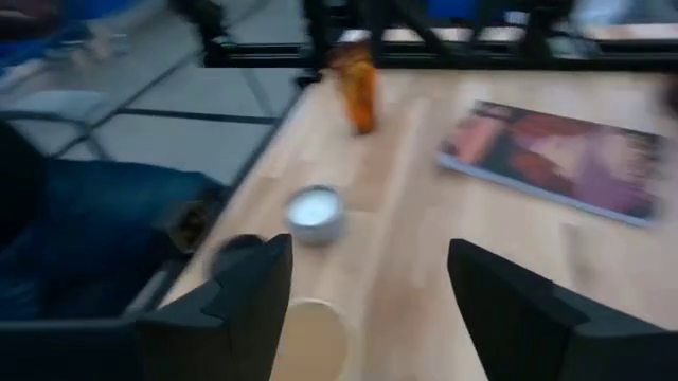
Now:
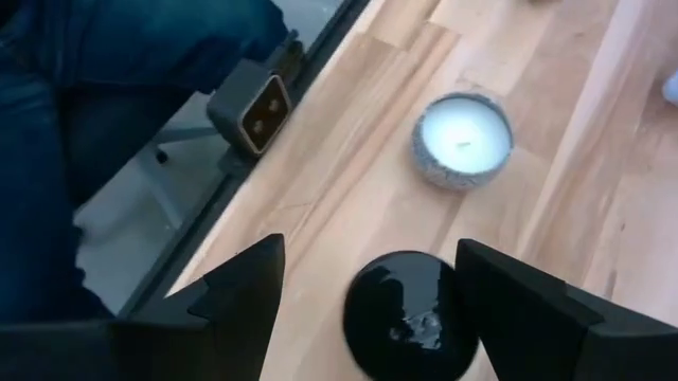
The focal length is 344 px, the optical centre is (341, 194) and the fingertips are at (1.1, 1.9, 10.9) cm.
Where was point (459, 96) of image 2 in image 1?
[309, 190]
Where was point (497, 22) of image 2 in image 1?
[337, 151]
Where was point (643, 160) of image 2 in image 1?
[436, 199]
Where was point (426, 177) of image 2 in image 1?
[300, 239]
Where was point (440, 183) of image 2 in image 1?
[309, 240]
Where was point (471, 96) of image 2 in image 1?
[316, 188]
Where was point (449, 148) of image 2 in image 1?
[305, 216]
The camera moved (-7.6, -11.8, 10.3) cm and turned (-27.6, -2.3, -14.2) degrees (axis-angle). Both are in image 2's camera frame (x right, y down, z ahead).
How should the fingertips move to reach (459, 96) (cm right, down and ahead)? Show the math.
In image 1: (309, 190)
Lens distortion: small
Without the rotation = (309, 190) rotated by (27.6, 2.3, 14.2) degrees = (344, 4)
Shift in x = 344 - 459 = -115 px
Pixels from centre = 344 - 341 = 3 px
Depth = (focal length * move right - pixels from centre * move ahead) / shift = (344 * (-7.6) - 3 * 10.3) / (-115) = (-2614.4 - 30.9) / (-115) = -2645.3 / (-115) = 23.0 cm
Right of the camera = (x - centre x) * depth / focal length = (459 - 341) * 23.0 / 344 = 7.9 cm
Down from the camera = (y - centre y) * depth / focal length = (96 - 194) * 23.0 / 344 = -6.6 cm
From the fingertips = (right, down, depth) - fingertips = (7.9, -6.6, 23.0) - (1.1, 1.9, 10.9) = (6.8, -8.5, 12.1) cm
Between the fingers? no
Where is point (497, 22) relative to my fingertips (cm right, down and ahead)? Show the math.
In image 1: (337, 151)
Lens distortion: small
Without the rotation = (337, 151) rotated by (27.6, 2.3, 14.2) degrees = (388, -40)
Shift in x = 388 - 497 = -109 px
Pixels from centre = 388 - 341 = 47 px
Depth = (focal length * move right - pixels from centre * move ahead) / shift = (344 * (-7.6) - 47 * 10.3) / (-109) = (-2614.4 - 484.1) / (-109) = -3098.5 / (-109) = 28.4 cm
Right of the camera: about 13.0 cm
Down from the camera: about -14.4 cm
From the fingertips = (right, down, depth) - fingertips = (13.0, -14.4, 28.4) - (1.1, 1.9, 10.9) = (11.9, -16.3, 17.5) cm
Between the fingers? no
